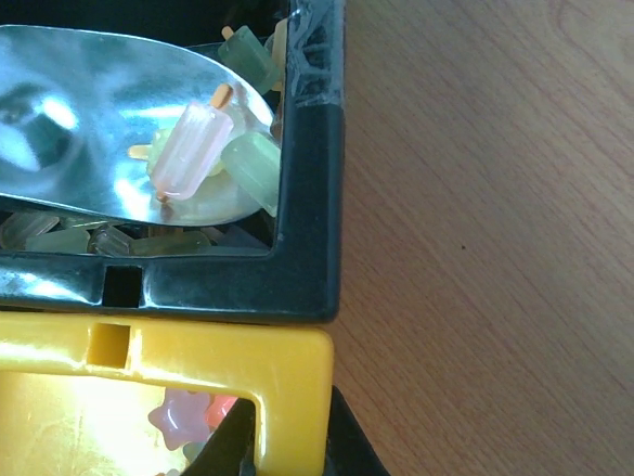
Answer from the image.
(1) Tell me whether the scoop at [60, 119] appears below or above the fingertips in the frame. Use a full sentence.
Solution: The scoop at [60, 119] appears above the fingertips in the frame.
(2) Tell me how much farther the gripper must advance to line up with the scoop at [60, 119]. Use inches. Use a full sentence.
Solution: The approach-axis offset between the TCP and the scoop at [60, 119] is 2.3 in.
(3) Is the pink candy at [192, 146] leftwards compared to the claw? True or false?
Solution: true
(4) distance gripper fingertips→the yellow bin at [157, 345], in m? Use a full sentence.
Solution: Distance from the claw tips to the yellow bin at [157, 345] is estimated at 0.040 m.
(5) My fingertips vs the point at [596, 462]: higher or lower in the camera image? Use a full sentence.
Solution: In the camera image, the fingertips appear higher than the point at [596, 462].
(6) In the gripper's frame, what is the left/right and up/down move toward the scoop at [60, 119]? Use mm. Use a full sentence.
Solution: The sideways and vertical offset from the gripper's axis to the scoop at [60, 119] is 69 mm left and 55 mm up.
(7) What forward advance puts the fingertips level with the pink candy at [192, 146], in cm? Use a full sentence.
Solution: The approach depth from the fingertips to the pink candy at [192, 146] is about 4.1 cm.
